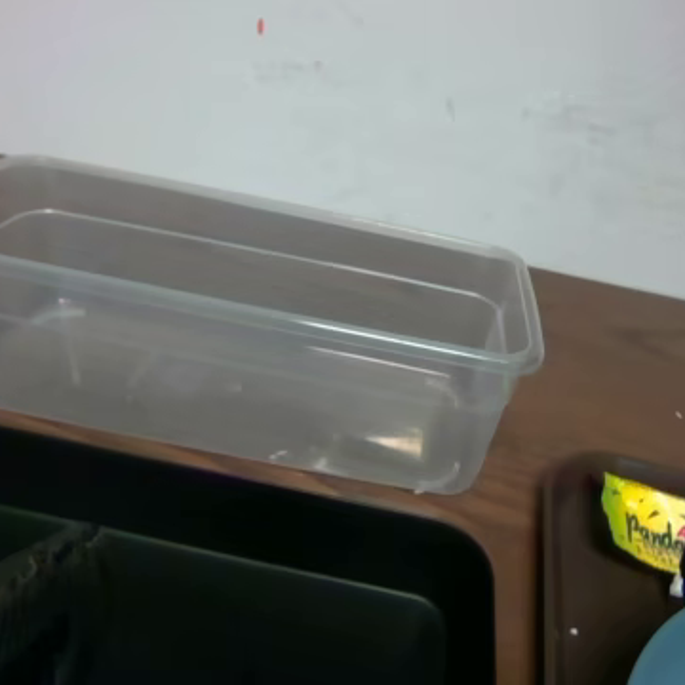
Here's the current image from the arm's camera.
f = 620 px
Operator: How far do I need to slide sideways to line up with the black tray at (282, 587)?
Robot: Left: 2.0 inches
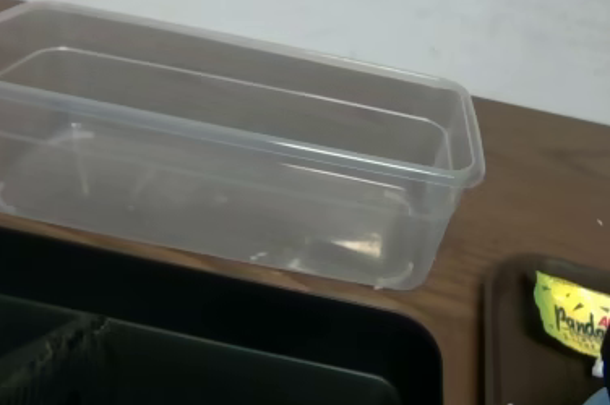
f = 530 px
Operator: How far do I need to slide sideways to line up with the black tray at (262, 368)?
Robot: Left: 2.0 inches
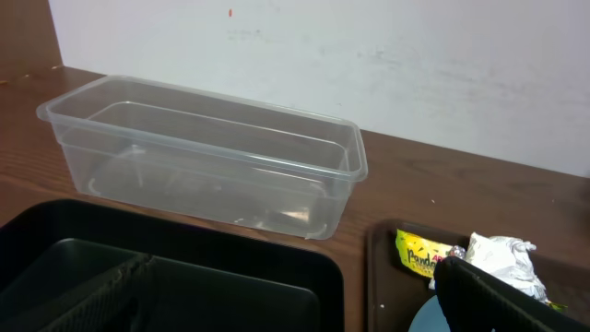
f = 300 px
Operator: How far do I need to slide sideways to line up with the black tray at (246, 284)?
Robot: Left: 1.8 inches
